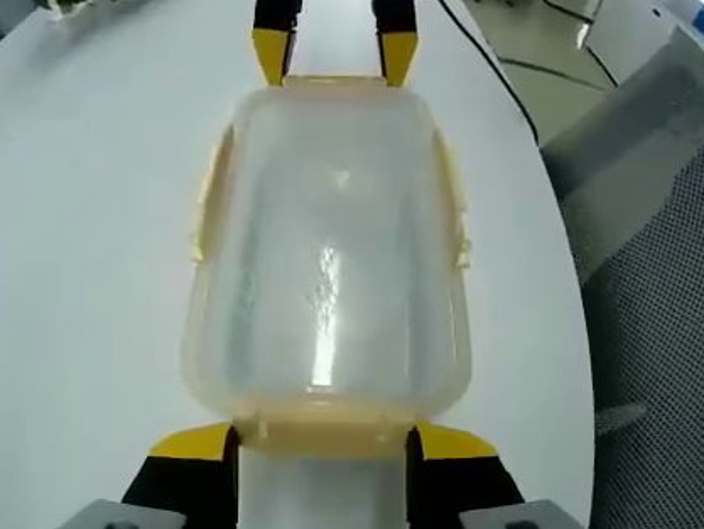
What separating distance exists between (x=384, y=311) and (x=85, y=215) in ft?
0.80

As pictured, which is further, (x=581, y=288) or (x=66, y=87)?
(x=66, y=87)

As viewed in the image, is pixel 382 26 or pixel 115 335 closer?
pixel 382 26

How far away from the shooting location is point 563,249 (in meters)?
0.23

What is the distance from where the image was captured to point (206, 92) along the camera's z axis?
0.29 m

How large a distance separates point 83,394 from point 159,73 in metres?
0.33

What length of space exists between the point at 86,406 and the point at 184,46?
1.272ft

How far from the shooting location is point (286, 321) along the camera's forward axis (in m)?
0.17

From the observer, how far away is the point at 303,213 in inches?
7.72

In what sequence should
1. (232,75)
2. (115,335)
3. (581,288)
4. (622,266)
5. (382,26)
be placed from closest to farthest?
(382,26) < (115,335) < (622,266) < (581,288) < (232,75)

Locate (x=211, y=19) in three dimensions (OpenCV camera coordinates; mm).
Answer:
(-182, -324, 366)

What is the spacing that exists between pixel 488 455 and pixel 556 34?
3.14m

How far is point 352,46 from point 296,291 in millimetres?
287

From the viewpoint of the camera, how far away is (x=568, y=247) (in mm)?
235

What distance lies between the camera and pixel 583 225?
0.857ft

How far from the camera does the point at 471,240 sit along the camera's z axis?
9.16 inches

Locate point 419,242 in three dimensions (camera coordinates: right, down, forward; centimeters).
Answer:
(3.7, -1.2, 19.3)

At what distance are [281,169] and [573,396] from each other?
23.2 cm

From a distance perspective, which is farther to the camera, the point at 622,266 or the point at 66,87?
the point at 66,87

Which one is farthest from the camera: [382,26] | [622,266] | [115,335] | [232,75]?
[232,75]

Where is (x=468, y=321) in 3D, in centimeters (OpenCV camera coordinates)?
(7.0, 3.5, 20.6)

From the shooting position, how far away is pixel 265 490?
159 millimetres

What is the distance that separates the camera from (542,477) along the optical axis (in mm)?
166
